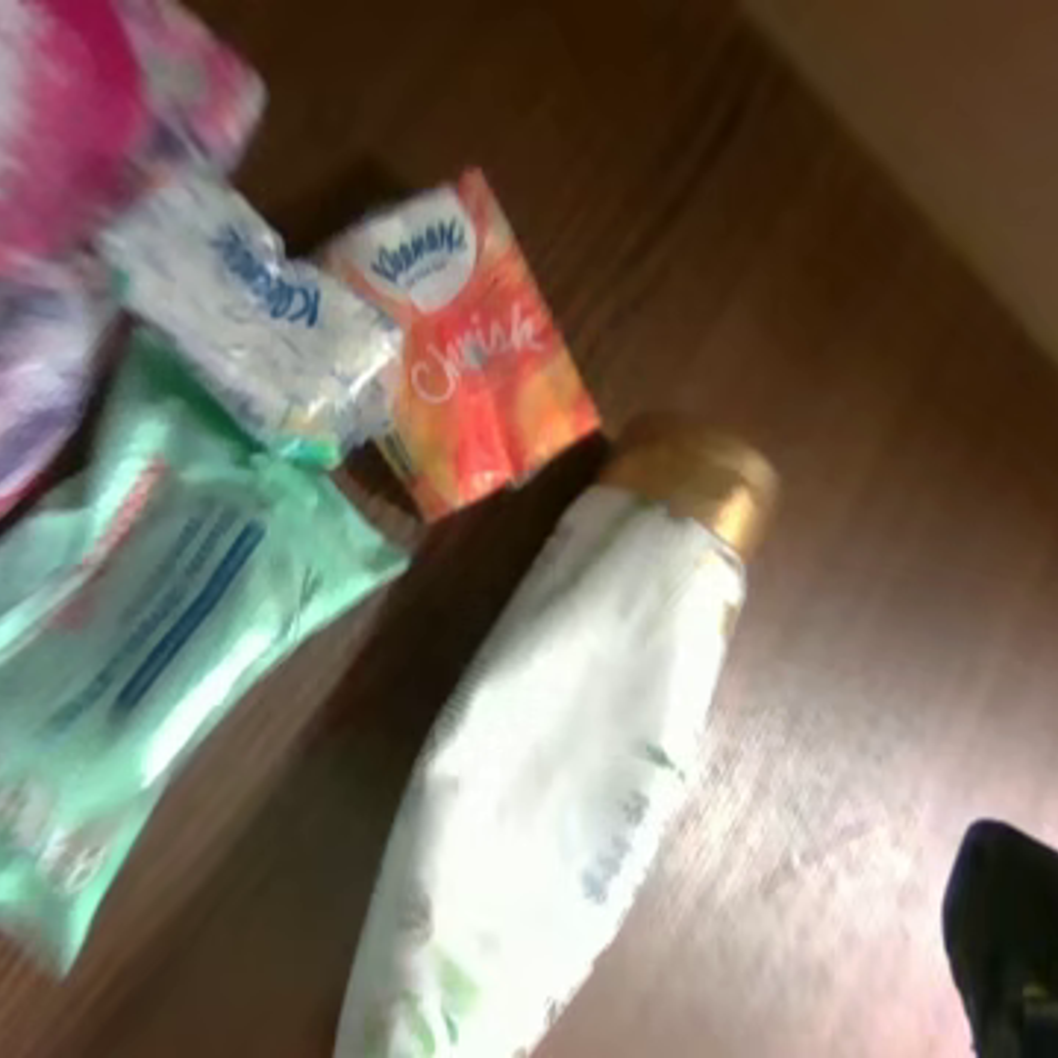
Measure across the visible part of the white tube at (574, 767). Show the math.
Real size ≈ 6.2 cm
Opposite edges: (450, 705), (671, 816)
Size in pixels = √((671 - 450)² + (816 - 705)²) = 247 px
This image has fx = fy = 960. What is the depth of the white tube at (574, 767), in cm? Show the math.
Depth = focal length × real size / size in pixels = 960 × 6.2 / 247 = 24.1 cm
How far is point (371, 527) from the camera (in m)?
0.257
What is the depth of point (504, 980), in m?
0.220
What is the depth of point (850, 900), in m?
0.318
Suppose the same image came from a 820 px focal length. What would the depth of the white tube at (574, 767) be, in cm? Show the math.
Depth = focal length × real size / size in pixels = 820 × 6.2 / 247 = 20.6 cm
